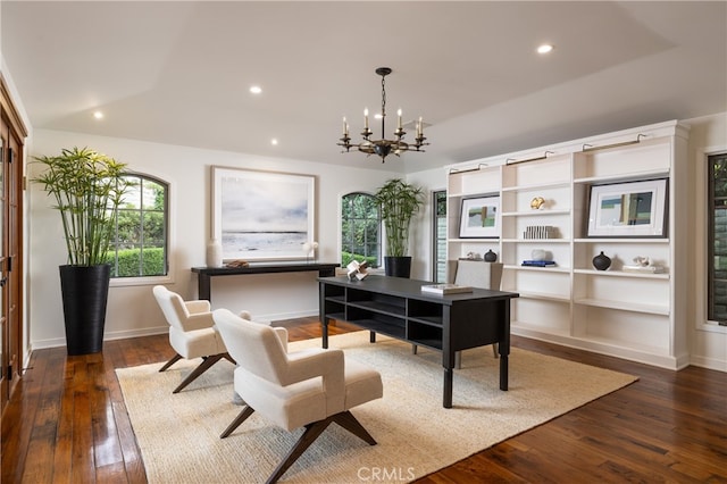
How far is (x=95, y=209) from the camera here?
4.70 meters

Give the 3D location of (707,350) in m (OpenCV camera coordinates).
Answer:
(3.34, 1.05, 4.18)

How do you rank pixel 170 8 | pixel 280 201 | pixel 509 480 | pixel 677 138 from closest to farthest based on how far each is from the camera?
pixel 509 480 → pixel 170 8 → pixel 677 138 → pixel 280 201

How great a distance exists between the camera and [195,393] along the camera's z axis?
3369 mm

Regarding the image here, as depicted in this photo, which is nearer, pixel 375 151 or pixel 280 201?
pixel 375 151

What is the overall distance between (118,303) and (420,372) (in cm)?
377

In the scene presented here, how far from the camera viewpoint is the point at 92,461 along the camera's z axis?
7.82 feet

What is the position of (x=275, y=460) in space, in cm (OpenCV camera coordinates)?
(-49, 121, 238)

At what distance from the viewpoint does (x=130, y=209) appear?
538cm

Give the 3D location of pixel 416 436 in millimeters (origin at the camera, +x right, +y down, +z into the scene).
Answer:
(327, 1206, 2658)

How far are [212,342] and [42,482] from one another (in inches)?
57.1

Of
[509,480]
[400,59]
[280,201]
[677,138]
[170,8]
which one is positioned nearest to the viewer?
[509,480]

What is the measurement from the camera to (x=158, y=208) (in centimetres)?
556

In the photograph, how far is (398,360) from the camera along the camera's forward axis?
424cm

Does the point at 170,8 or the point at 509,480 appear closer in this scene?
the point at 509,480

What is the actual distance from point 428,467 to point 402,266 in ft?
15.8

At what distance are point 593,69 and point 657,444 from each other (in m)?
2.87

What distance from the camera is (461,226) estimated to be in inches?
252

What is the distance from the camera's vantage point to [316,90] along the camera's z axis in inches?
164

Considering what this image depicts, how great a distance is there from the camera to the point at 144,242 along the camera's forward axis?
5477 mm

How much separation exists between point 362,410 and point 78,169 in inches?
148

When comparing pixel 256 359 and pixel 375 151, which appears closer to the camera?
pixel 256 359

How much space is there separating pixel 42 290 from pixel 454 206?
533 cm
